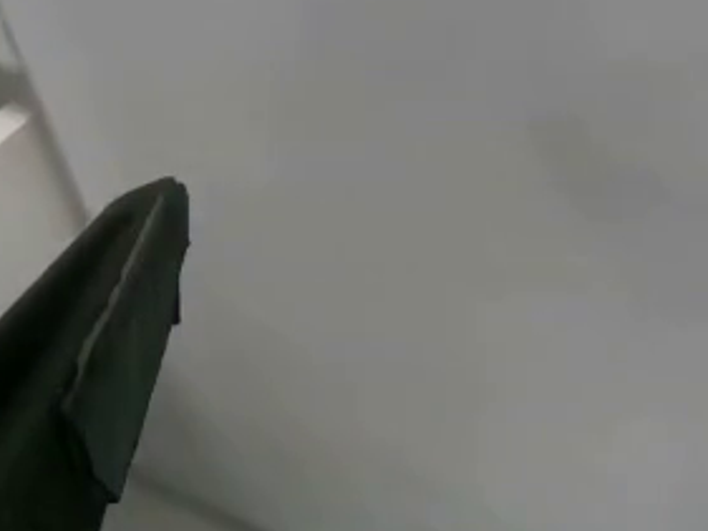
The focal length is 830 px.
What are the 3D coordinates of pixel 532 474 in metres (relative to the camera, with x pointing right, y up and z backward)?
(0.090, -0.104, -0.408)

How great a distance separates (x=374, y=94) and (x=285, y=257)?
0.122m

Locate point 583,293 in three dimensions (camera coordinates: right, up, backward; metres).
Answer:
(0.083, -0.010, -0.290)

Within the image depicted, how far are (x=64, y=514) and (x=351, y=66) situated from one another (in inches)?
8.10

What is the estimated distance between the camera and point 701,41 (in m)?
0.200

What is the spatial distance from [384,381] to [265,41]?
195mm

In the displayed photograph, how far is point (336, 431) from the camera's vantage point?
0.502 meters

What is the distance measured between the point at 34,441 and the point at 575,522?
38.8cm

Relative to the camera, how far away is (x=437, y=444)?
439 millimetres

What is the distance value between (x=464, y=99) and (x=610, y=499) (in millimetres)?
226

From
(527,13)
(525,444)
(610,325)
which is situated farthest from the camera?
(525,444)

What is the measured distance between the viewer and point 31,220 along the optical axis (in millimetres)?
452

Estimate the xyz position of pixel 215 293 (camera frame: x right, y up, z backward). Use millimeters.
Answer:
(-71, -14, -444)

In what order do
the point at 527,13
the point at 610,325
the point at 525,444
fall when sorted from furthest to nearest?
the point at 525,444 > the point at 610,325 > the point at 527,13

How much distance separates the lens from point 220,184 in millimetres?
362

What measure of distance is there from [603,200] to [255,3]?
130 mm

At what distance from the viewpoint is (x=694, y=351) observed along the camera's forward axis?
281 mm

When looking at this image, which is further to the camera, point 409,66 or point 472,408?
point 472,408

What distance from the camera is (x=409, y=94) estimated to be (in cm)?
26.7

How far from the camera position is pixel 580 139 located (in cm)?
24.3

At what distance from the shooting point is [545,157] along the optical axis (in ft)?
0.836

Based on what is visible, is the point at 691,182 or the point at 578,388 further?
the point at 578,388

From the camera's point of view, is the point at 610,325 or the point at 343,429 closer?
the point at 610,325
